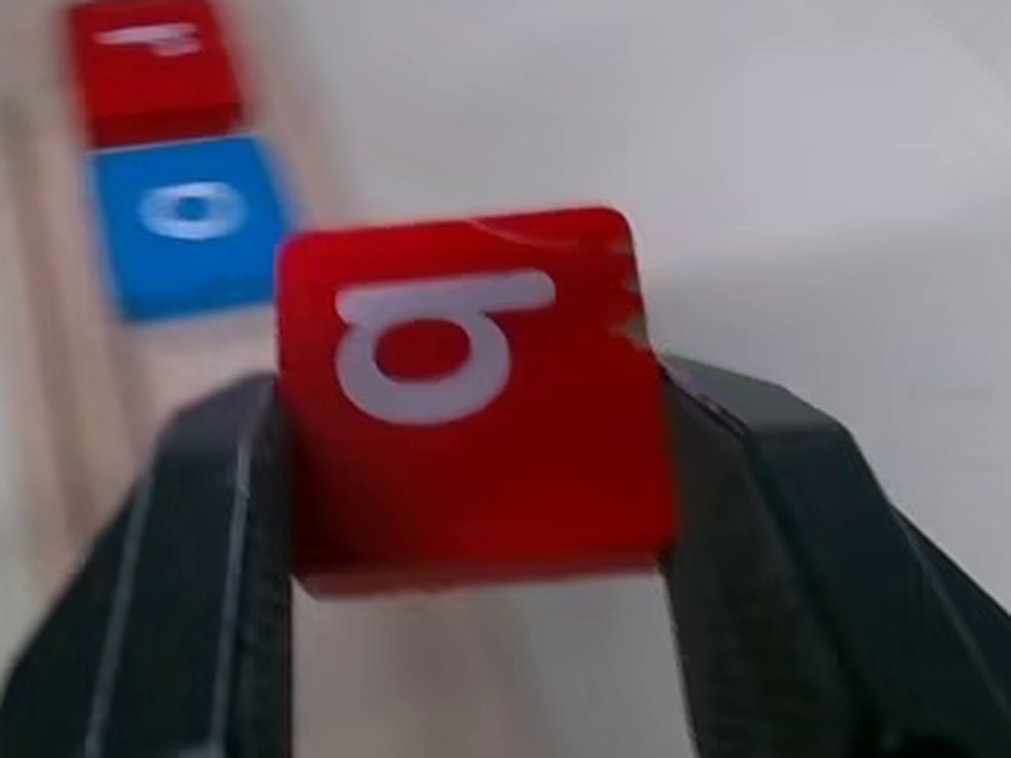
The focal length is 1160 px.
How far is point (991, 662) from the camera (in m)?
0.06
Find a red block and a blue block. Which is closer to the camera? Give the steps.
Red block: pixel (468, 365), depth ≈ 10.0 cm
Blue block: pixel (195, 218), depth ≈ 19.9 cm
Comparison: 10.0 < 19.9
Answer: red block
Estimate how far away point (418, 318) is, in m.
0.10
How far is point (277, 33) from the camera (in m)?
0.23
